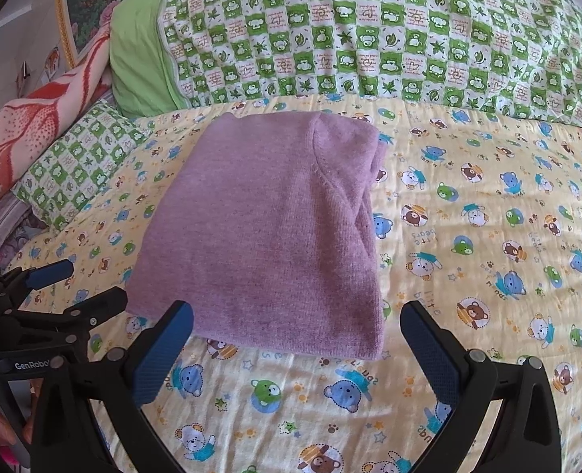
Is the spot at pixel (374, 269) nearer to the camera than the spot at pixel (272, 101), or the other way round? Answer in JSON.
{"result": "spot at pixel (374, 269)"}
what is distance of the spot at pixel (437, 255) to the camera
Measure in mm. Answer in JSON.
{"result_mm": 205}
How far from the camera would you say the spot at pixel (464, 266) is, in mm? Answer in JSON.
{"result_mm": 186}
